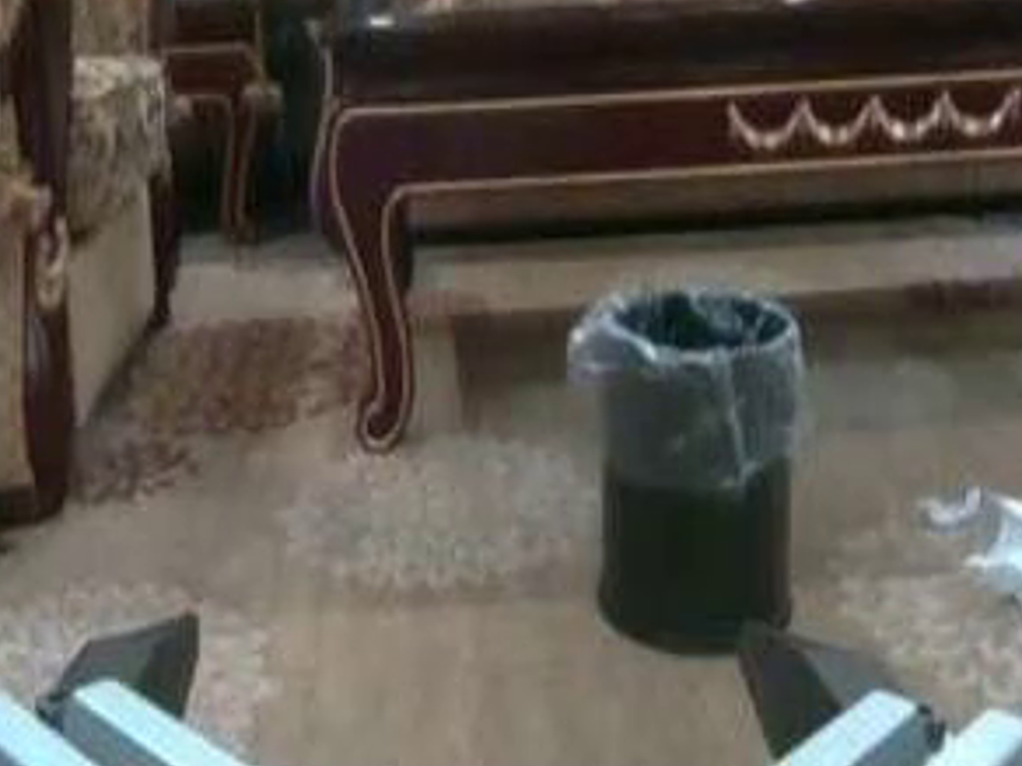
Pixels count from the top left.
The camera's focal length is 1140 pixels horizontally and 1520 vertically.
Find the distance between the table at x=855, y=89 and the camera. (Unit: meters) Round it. Around 1.69m
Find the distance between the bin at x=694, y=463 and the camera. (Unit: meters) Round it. Around 1.18m
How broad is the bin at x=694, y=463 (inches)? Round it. Around 8in
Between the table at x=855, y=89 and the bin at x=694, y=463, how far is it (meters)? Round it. Around 0.72m
